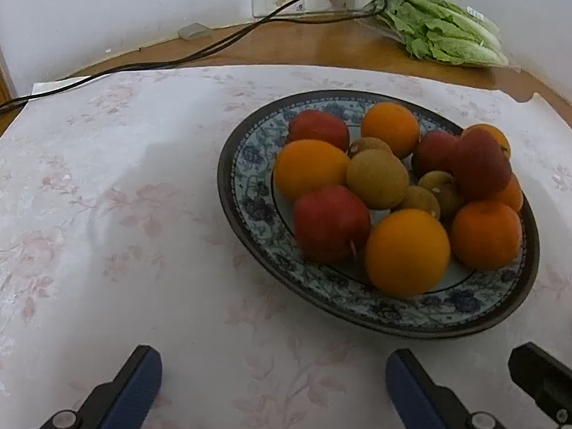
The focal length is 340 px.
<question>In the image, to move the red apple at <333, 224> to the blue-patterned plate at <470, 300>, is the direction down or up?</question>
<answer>down</answer>
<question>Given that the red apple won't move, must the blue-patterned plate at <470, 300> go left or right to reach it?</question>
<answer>left</answer>
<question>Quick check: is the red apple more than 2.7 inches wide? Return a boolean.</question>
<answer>False</answer>
